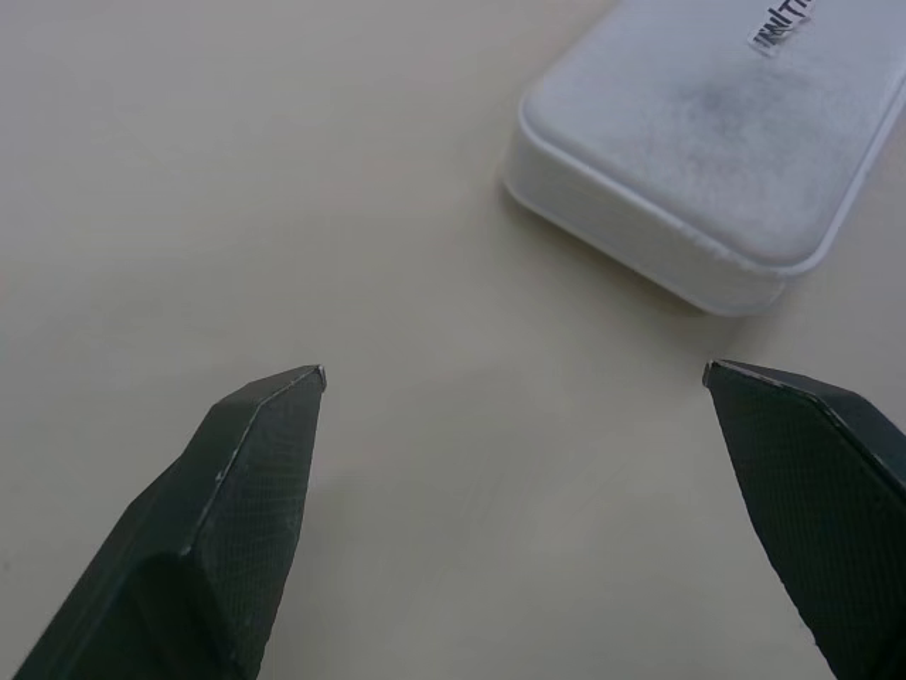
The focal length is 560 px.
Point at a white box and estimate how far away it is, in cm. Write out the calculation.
Location: (722, 157)
Edge pixels: (582, 38), (861, 186)
Apparent span = √((861 - 582)² + (186 - 38)²) = 316 px
Physical span ≈ 8.4 cm
Depth = focal length · physical span / apparent span = 560 · 8.4 / 316 = 14.9 cm
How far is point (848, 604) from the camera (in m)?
0.065
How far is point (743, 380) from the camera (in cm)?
8.7
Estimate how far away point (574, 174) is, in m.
0.142
